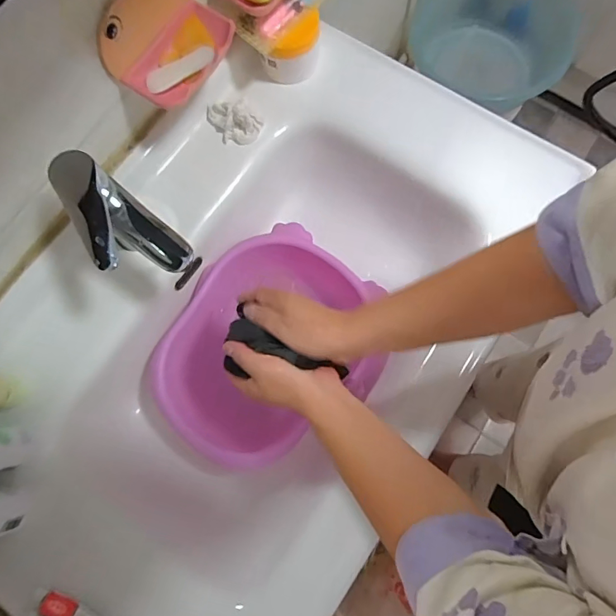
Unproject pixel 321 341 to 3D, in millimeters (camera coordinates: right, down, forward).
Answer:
(13, 30, 394)

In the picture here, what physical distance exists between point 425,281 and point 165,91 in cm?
34.5

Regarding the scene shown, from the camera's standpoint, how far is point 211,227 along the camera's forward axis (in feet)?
1.924

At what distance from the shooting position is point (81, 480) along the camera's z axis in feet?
1.679

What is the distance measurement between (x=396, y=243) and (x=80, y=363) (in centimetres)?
44.7

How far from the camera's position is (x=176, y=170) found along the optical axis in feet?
1.862

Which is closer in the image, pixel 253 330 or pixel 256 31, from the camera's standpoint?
pixel 253 330

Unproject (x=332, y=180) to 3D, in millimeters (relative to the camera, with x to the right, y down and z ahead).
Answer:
(34, -178, 605)

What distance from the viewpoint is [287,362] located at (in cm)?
40.6

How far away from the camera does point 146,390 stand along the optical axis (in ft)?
1.890

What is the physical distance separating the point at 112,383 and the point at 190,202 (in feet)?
0.836

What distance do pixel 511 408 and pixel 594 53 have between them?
37.13 inches

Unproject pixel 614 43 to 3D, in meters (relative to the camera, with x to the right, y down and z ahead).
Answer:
(0.745, -0.644, 1.052)

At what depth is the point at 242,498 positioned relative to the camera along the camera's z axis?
55.8 centimetres

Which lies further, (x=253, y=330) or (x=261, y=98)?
(x=261, y=98)

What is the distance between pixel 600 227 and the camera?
28.9cm

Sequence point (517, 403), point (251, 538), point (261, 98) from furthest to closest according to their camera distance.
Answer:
point (517, 403) > point (261, 98) > point (251, 538)

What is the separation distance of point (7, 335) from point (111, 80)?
0.973 ft

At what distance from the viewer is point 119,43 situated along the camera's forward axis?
1.432ft

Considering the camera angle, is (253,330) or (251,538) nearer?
(253,330)

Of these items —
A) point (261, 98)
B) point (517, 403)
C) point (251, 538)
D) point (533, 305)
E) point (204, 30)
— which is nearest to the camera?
point (533, 305)

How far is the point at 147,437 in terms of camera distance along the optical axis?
564mm

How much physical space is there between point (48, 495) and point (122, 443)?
0.301ft
